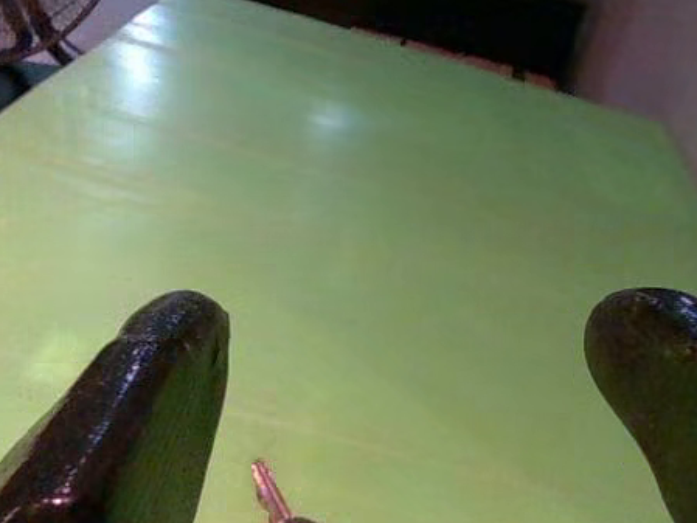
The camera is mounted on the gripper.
1. Check whether the distance from the camera to the surface at column 273, row 107 exceeds 600 mm.
no
2. Roughly how far is the surface at column 273, row 107 from the surface at column 671, row 322 in the actual scene (millimeters)?
371
3. From where this photo was taken, how far away is the surface at column 488, row 208 (millimeters)?
374
